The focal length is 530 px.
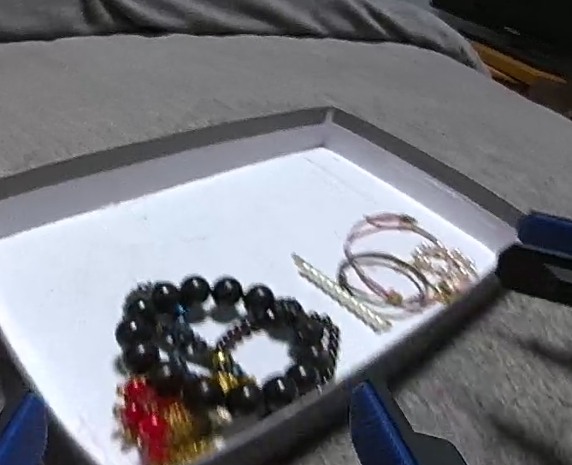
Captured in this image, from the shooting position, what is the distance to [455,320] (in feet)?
0.821

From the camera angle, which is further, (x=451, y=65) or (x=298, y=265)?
(x=451, y=65)

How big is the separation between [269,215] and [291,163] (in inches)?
3.08

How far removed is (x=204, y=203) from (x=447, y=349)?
16.8 centimetres

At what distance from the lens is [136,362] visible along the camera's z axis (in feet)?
0.598

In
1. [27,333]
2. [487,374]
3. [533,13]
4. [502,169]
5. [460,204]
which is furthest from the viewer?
[533,13]

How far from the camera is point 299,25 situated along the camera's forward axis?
0.801 meters

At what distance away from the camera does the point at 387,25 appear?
0.877m

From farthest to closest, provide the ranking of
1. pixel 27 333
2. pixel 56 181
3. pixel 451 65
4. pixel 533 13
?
pixel 533 13 → pixel 451 65 → pixel 56 181 → pixel 27 333

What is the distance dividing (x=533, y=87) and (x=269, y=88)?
1052mm

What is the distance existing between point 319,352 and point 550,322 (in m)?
0.156

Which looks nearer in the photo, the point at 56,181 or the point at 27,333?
the point at 27,333

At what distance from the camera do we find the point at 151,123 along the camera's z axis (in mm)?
420

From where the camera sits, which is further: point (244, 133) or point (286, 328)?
point (244, 133)

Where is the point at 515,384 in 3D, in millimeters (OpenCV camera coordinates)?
(113, 70, 231)

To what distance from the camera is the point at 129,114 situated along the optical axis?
0.428 metres

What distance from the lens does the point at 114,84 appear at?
19.25 inches

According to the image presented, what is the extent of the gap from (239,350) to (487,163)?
352 mm

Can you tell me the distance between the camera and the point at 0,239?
0.839 feet

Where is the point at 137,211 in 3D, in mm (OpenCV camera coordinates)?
(-87, -13, 303)

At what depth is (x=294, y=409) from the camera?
6.34 inches

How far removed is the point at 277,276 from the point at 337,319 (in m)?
0.040

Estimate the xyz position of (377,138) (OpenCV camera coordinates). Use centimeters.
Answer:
(7.0, -7.1, 39.1)
